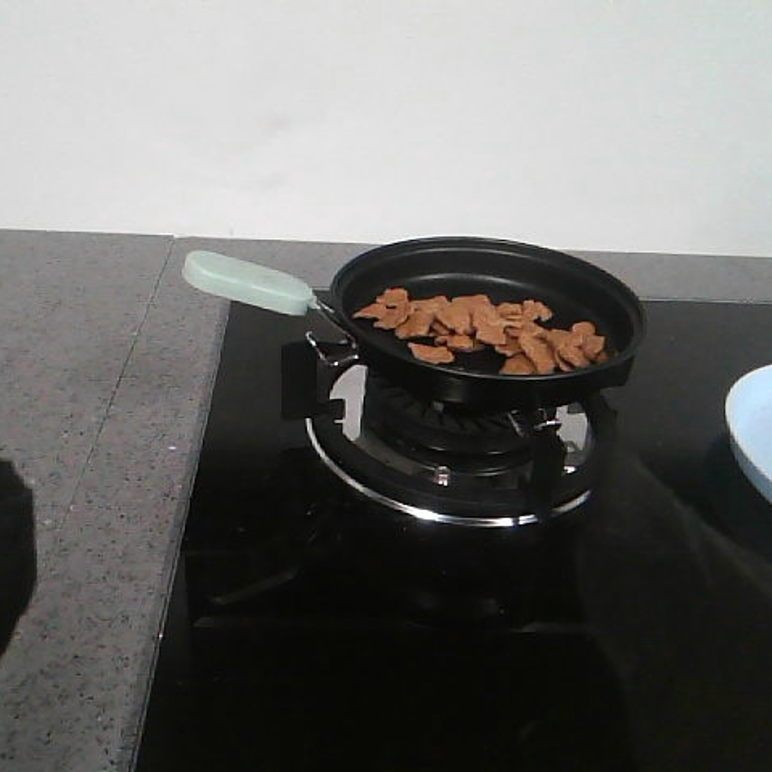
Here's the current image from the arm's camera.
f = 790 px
Would a gripper entering from the right border of the photo reach the pale-green handle at pixel 217,274 sooner than one entering from the left border? -> no
Sliding the camera sideways to get the pale-green handle at pixel 217,274 out of the shot quickest, which way should it move, left or right? -> right
